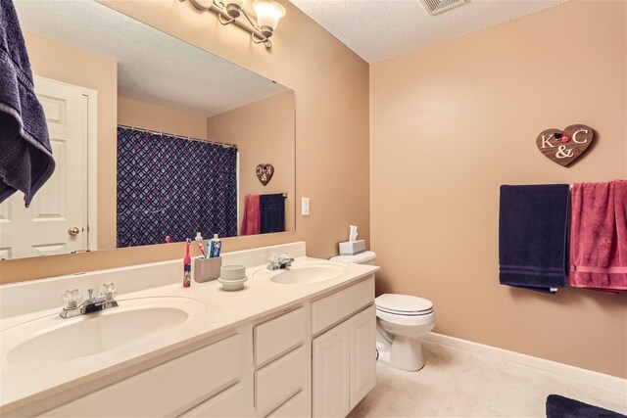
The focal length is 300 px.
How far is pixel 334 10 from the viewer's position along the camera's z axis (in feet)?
6.59

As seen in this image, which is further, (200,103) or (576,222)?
(576,222)

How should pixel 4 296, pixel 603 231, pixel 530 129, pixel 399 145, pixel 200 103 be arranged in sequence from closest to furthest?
pixel 4 296 < pixel 200 103 < pixel 603 231 < pixel 530 129 < pixel 399 145

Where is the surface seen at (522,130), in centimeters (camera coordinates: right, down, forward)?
(149, -56, 211)

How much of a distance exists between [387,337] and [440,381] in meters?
0.43

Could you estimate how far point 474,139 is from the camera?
2.30m

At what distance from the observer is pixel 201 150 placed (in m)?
1.44

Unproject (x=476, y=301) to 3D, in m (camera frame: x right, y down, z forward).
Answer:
(1.27, 0.72, 2.31)

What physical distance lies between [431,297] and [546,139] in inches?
56.6

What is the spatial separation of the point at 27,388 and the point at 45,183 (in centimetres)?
69

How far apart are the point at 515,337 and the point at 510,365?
0.20 m

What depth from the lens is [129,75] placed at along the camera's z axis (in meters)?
1.19

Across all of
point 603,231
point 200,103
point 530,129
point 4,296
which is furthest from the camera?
point 530,129

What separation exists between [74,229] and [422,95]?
8.27 feet

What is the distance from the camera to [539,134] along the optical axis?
2.05 m

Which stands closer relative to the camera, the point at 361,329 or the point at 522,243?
the point at 361,329

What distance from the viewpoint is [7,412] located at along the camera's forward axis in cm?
53

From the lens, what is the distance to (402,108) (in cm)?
262

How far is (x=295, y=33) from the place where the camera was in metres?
1.96

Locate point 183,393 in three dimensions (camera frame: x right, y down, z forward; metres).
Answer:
(-0.34, 0.48, 0.77)

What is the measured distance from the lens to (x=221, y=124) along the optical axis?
1521mm

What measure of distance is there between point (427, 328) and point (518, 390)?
63 centimetres

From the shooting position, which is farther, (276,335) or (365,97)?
(365,97)
